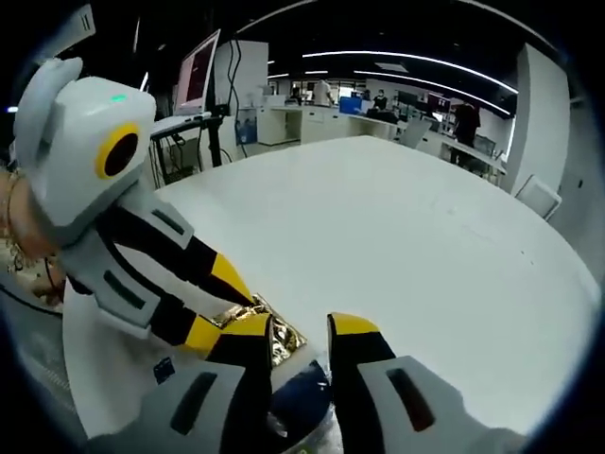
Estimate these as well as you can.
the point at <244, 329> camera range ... 0.085 m
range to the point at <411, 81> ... 3.760 m
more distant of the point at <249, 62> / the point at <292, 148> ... the point at <249, 62>
